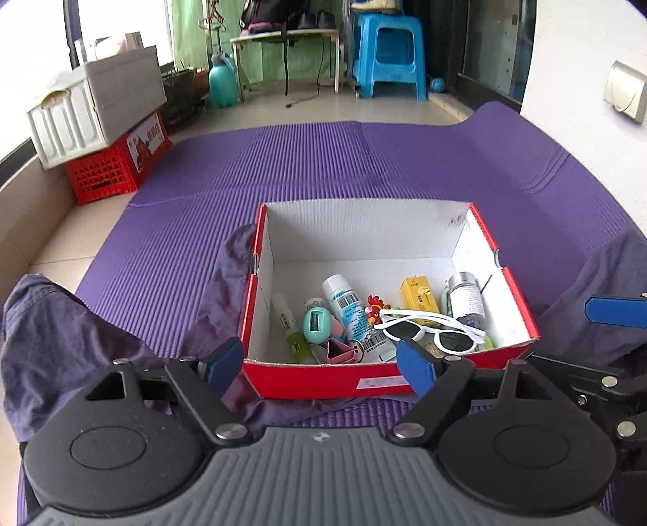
1. What is the Euclidean distance between the teal spray bottle at (223, 85) and the spot at pixel (361, 358)? Round it.
53 inches
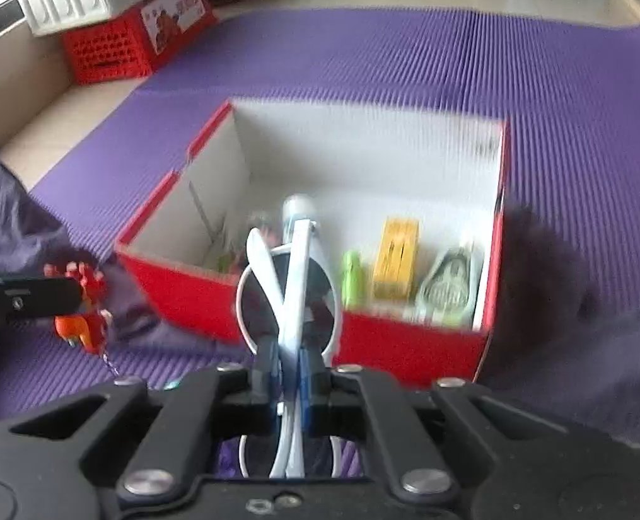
2. What is the Euclidean distance between the purple ribbed mat at (426, 53) and the yellow pack at (397, 263)? Round it.
21 inches
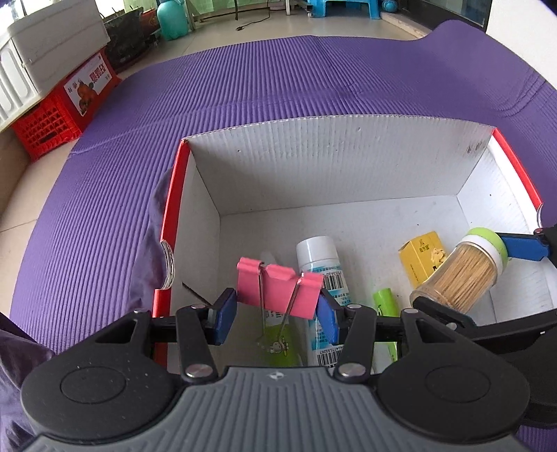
3. What is the Euclidean distance between the teal jug at (172, 19) and the spot at pixel (131, 123)? Round it.
33 inches
